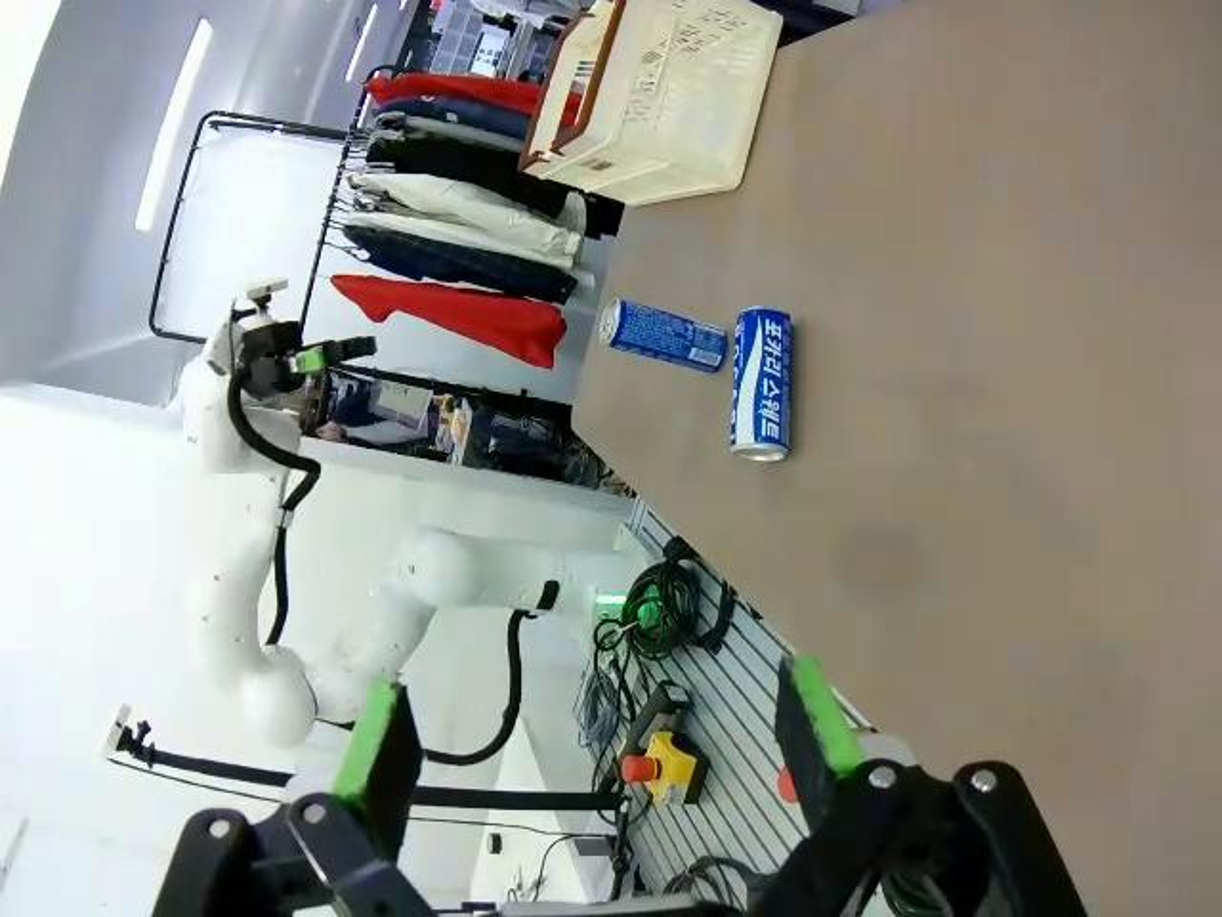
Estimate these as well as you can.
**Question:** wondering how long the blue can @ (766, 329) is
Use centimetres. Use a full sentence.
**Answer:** The longest visible dimension of the blue can @ (766, 329) is 13.7 centimetres.

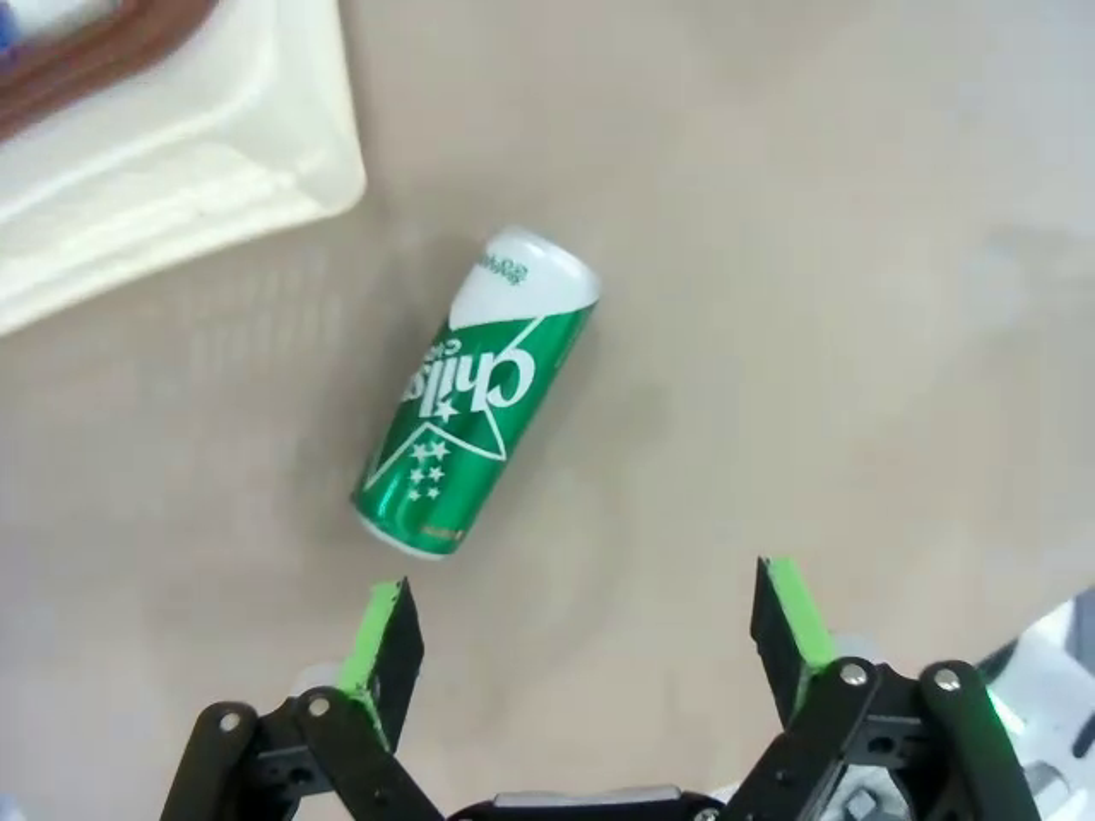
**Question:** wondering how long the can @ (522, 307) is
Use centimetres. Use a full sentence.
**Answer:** The longest visible dimension of the can @ (522, 307) is 13.2 centimetres.

